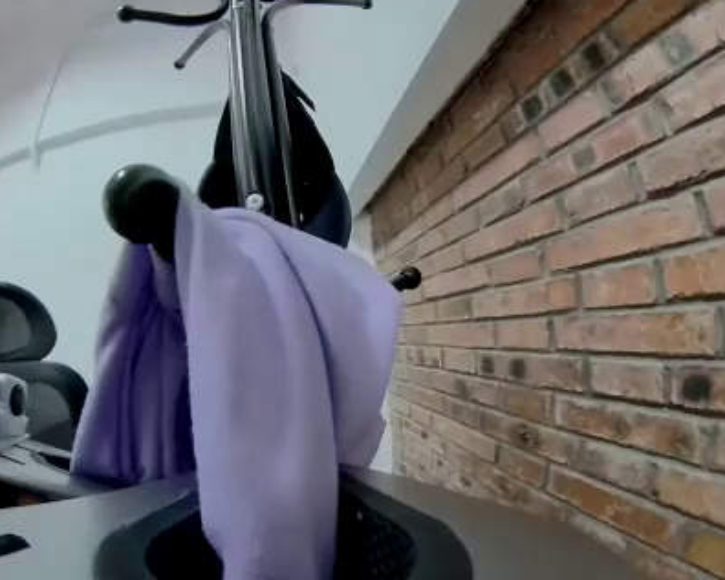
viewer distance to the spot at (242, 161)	19 cm
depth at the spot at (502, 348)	51 cm
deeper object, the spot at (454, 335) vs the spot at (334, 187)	The spot at (454, 335)
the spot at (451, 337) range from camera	66 cm
